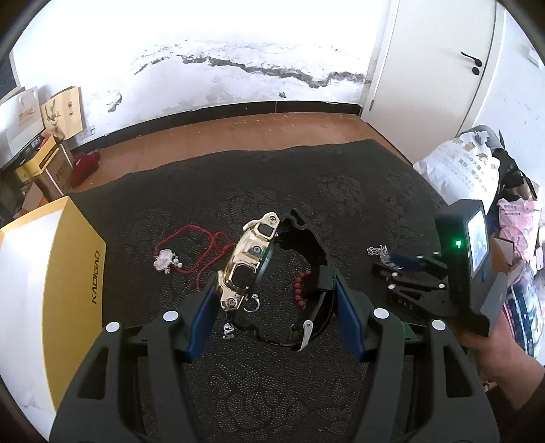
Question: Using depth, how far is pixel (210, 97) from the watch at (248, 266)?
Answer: 1485 millimetres.

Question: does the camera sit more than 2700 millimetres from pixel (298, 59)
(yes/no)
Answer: No.

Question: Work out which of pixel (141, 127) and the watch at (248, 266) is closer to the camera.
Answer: The watch at (248, 266).

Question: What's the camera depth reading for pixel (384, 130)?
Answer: 1433 millimetres.

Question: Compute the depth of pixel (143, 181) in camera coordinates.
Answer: 326 millimetres.

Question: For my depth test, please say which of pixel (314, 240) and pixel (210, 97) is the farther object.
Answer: Pixel (210, 97).

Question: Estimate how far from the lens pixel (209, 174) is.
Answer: 345 millimetres.

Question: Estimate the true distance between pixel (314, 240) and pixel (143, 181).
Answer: 348 millimetres.

